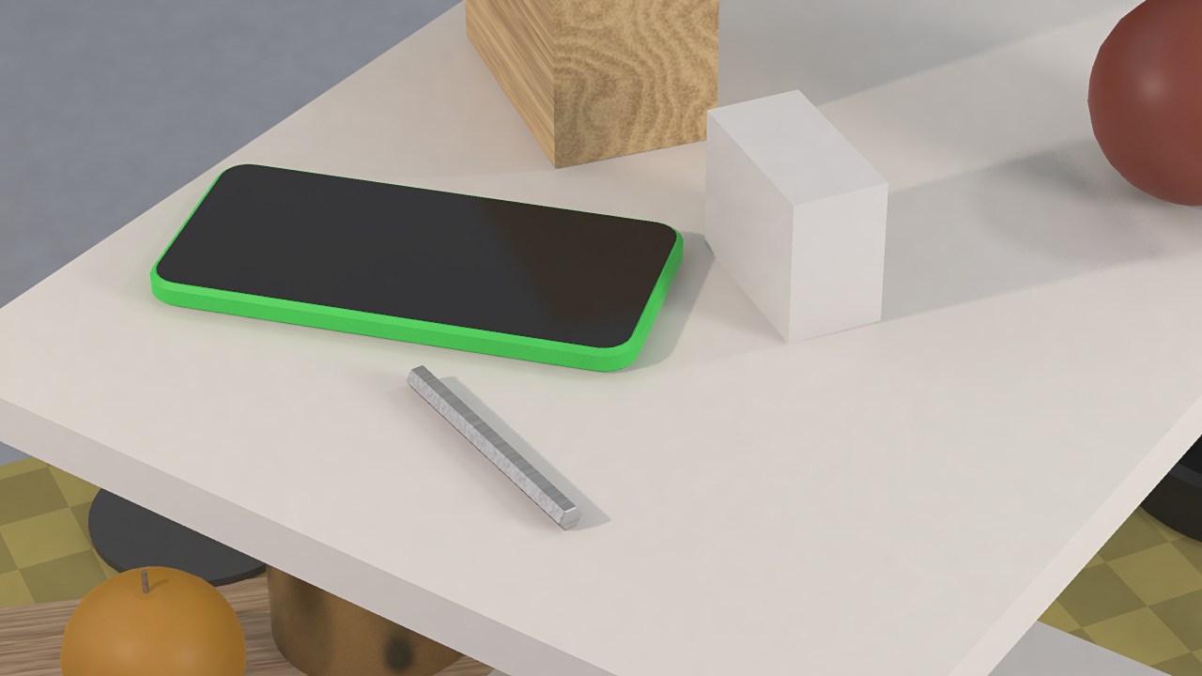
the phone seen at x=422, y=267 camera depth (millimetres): 913
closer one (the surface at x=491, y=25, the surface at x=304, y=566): surface at x=304, y=566
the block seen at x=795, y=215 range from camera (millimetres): 869
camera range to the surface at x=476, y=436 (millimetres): 849
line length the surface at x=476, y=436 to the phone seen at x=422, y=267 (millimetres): 82
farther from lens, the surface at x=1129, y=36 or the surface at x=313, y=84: surface at x=313, y=84
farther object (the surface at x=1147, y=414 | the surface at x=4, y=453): surface at x=4, y=453
